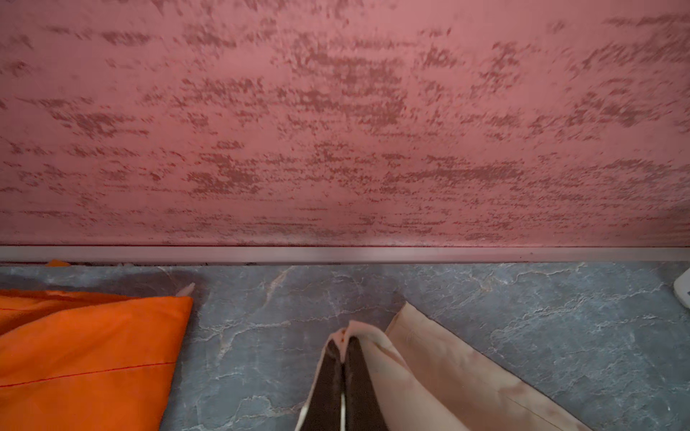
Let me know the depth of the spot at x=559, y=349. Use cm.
Roughly 25.6 cm from the viewpoint.
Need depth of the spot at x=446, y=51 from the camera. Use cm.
Close to 14.5 cm.
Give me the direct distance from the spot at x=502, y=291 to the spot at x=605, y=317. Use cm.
It's about 11.0 cm.
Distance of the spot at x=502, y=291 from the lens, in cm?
Approximately 28.9 cm.
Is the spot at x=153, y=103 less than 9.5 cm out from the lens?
No.
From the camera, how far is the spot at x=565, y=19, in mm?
That's 132 mm.
